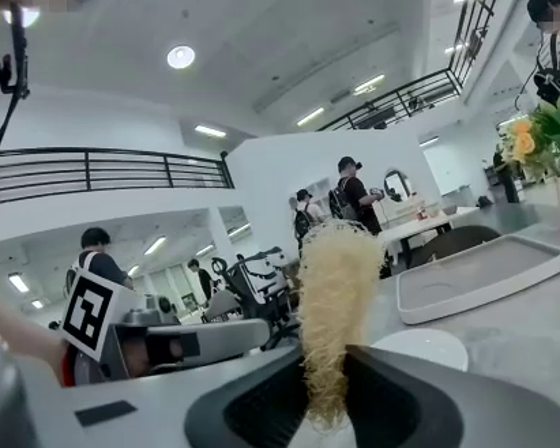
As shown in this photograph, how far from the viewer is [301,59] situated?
455.3cm

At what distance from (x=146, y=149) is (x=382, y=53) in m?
6.053

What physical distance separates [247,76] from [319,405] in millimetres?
5997

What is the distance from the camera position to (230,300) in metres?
2.408

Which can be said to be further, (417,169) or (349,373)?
(417,169)

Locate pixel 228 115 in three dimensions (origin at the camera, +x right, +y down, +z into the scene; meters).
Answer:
(-1.433, -2.836, 5.240)

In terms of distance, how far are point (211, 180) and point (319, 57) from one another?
13.509 feet

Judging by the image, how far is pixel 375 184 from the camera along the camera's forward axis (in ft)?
10.209

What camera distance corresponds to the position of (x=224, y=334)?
153 mm

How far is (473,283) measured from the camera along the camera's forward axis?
0.839ft

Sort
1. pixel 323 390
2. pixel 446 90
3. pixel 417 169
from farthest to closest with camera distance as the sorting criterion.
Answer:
pixel 446 90
pixel 417 169
pixel 323 390

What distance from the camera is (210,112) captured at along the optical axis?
15.978ft

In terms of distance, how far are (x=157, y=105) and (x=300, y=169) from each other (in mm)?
3610

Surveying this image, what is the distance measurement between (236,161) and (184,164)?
3.590 feet

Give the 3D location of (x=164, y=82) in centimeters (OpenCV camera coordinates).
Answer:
(-256.5, -296.4, 387.0)

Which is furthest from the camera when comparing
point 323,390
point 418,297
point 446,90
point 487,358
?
point 446,90

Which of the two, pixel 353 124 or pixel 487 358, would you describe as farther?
pixel 353 124

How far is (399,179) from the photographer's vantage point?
2933mm

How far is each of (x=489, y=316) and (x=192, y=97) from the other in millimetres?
6004

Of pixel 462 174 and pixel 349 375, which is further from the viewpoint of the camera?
pixel 462 174

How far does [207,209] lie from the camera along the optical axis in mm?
4105

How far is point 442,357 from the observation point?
0.165m

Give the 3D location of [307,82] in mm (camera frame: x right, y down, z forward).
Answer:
(583, -3940, 5166)
